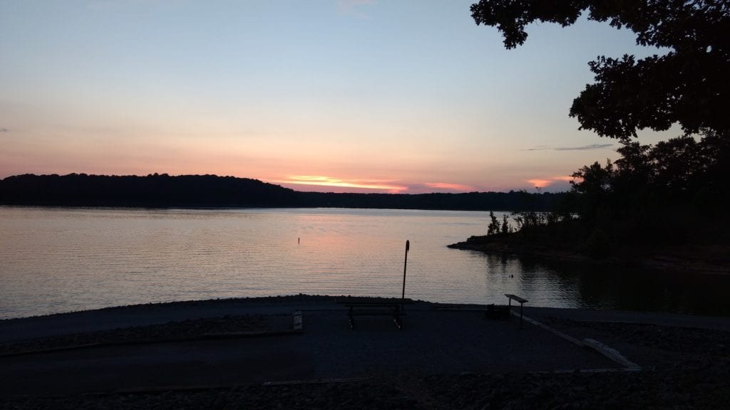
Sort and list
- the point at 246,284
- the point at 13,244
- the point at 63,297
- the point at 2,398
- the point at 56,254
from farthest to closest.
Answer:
1. the point at 13,244
2. the point at 56,254
3. the point at 246,284
4. the point at 63,297
5. the point at 2,398

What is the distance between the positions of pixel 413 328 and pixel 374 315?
1600 mm

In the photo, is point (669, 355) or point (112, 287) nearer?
point (669, 355)

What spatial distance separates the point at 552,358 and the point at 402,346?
3517 mm

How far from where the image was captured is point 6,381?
9.89 metres

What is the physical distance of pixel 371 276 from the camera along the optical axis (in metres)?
44.2

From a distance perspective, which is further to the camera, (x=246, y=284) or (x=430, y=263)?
(x=430, y=263)

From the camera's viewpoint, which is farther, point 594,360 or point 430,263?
point 430,263

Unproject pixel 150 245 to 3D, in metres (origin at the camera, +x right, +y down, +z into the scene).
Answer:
(-28.75, 5.40, 67.62)

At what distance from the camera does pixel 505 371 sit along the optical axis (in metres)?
10.4

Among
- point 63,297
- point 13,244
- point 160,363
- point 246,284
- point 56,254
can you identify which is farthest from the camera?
point 13,244

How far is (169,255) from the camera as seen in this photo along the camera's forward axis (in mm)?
56656

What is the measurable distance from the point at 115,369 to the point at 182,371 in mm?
1471

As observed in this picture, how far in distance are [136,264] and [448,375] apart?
146 ft

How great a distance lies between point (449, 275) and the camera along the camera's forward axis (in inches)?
1809

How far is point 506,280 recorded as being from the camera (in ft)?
144

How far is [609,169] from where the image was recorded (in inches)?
3044

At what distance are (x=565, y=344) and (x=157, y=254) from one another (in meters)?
52.3

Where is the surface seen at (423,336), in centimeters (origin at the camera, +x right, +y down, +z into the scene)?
(158, 358, 1372)

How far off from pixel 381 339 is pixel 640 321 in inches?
437

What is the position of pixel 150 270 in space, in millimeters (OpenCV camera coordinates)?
(-18491, 5692, 43500)

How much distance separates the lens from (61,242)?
218 feet

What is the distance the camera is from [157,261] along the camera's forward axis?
165ft
